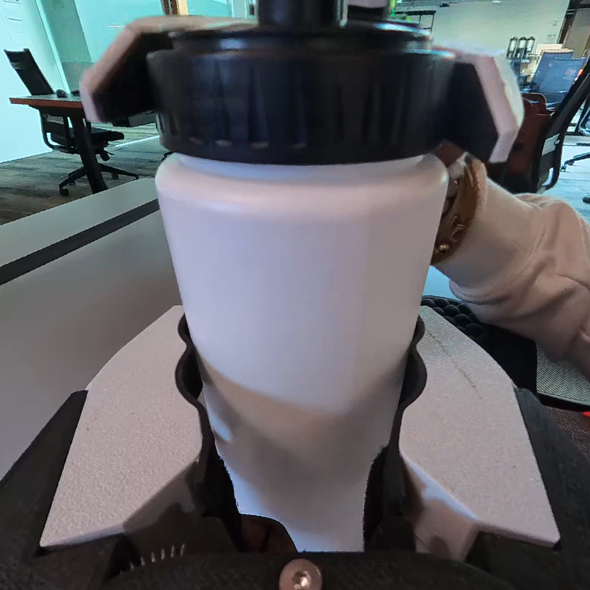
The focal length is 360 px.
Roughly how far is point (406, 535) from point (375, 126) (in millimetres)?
67

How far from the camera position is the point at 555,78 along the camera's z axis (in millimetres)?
4376

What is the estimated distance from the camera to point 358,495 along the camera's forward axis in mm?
114

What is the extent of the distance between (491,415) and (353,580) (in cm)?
4.9

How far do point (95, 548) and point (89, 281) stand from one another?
17.48 inches

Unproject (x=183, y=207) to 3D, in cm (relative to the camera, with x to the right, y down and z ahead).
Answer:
(-2.2, -1.6, 7.3)

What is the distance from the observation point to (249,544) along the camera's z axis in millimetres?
145

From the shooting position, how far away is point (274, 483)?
0.106m

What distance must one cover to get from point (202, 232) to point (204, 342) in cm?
3.2

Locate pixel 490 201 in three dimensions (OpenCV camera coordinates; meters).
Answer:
(0.122, -0.056, 0.229)

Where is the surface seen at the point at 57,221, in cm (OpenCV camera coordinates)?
(-39.3, -11.7, 62.7)

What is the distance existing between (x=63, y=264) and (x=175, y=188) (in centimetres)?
49.3

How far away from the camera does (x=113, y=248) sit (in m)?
0.529

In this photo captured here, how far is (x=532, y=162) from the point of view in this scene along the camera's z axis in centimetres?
168.4

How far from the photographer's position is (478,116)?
0.255ft

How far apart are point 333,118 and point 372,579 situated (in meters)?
0.069

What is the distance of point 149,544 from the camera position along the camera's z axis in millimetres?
59

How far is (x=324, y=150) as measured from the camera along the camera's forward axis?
0.063 m
